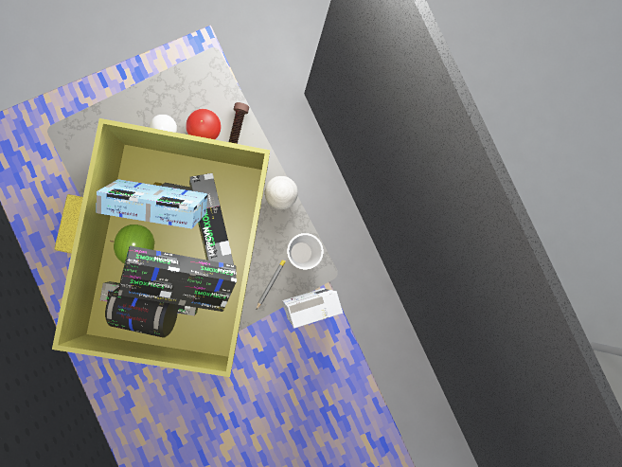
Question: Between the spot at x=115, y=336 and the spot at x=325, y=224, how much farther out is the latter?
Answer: roughly 0.960 m

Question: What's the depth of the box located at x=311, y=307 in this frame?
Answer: roughly 0.980 m

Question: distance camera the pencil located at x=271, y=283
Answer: roughly 1.158 m

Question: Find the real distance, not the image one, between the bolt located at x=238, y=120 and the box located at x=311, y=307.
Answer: roughly 0.423 m

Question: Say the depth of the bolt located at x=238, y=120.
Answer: roughly 1.157 m

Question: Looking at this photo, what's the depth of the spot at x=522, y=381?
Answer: roughly 1.290 m

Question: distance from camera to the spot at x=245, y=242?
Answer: roughly 1.163 m

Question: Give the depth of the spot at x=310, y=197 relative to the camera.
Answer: roughly 2.086 m

